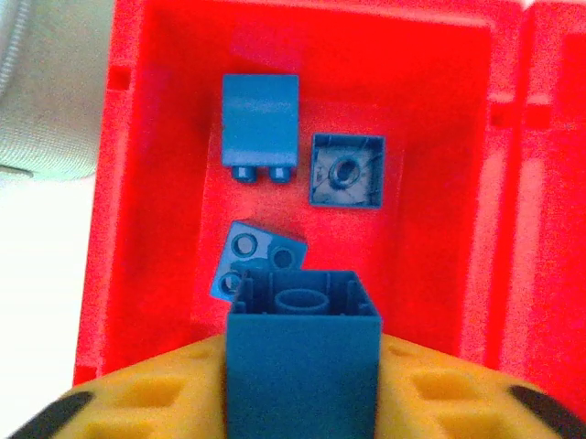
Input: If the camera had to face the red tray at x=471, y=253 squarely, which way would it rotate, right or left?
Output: Right
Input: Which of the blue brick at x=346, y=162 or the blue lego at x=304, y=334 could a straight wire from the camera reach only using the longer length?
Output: The blue brick
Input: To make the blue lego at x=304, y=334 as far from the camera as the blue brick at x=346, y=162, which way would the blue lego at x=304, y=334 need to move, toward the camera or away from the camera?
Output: Away from the camera
